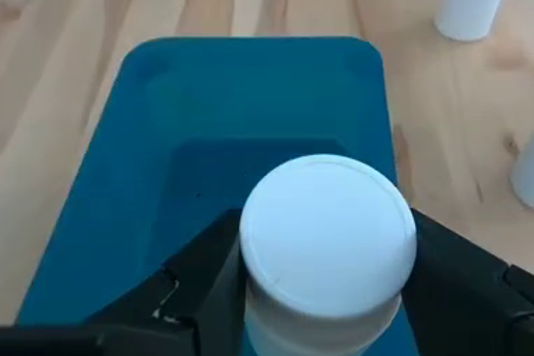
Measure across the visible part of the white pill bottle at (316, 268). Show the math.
Real span ≈ 3.1 cm
Edge pixels: (246, 268), (411, 268)
Apparent span = 411 - 246 = 165 px
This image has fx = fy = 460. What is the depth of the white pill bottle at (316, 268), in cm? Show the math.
Distance from the camera = focal length * real span / apparent span = 460 * 3.1 / 165 = 8.6 cm
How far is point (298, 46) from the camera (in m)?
0.227
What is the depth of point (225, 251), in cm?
8.1
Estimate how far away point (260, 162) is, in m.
0.262
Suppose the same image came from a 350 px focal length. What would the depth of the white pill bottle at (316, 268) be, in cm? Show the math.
Distance from the camera = focal length * real span / apparent span = 350 * 3.1 / 165 = 6.6 cm
